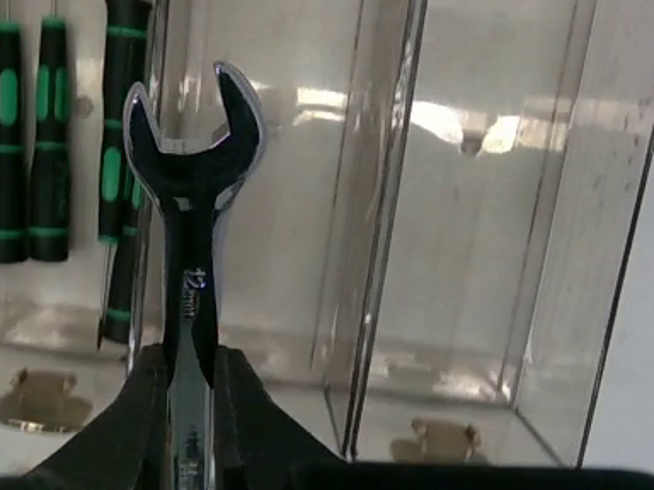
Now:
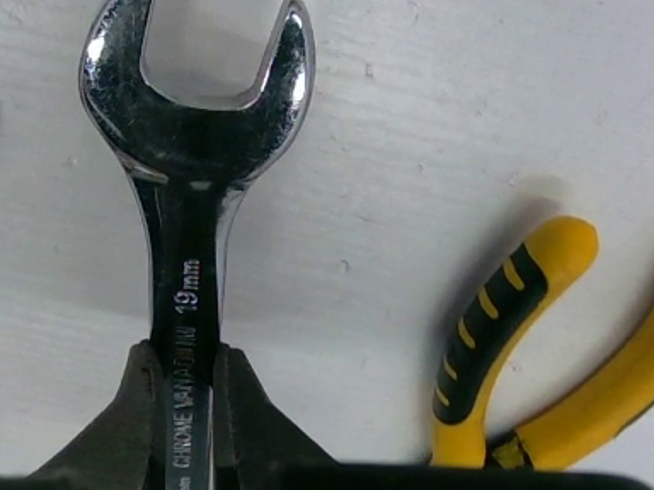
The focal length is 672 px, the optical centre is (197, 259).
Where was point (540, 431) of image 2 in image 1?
out of view
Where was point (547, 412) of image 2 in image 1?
out of view
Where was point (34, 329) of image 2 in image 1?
out of view
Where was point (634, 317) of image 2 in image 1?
out of view
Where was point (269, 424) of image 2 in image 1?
on the gripper
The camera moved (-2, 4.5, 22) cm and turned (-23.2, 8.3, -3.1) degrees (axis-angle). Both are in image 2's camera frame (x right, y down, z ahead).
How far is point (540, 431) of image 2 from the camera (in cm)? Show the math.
Same point in image 1: out of view, so can't triangulate
Depth by eye ≈ 17.7 cm
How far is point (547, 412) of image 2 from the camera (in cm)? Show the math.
Same point in image 1: out of view, so can't triangulate
Depth by eye ≈ 17.8 cm
